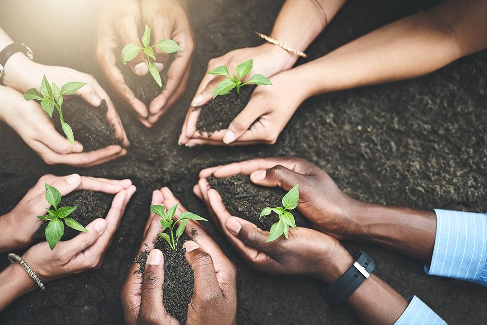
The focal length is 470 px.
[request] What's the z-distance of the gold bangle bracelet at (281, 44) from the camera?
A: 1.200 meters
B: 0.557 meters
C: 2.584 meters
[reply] B
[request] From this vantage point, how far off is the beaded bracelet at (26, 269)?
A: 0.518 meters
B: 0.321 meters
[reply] A
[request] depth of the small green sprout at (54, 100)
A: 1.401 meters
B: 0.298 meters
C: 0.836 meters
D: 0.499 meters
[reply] D
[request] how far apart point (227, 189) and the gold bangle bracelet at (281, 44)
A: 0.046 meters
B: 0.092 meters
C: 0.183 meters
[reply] C
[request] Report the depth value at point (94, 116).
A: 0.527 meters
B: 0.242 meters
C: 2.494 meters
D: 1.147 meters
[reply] A
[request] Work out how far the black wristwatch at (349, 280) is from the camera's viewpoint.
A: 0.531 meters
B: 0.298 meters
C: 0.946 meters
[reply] A
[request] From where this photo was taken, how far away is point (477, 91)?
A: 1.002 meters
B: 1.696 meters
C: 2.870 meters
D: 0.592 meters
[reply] D
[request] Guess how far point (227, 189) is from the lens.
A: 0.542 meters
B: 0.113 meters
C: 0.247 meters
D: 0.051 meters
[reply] A
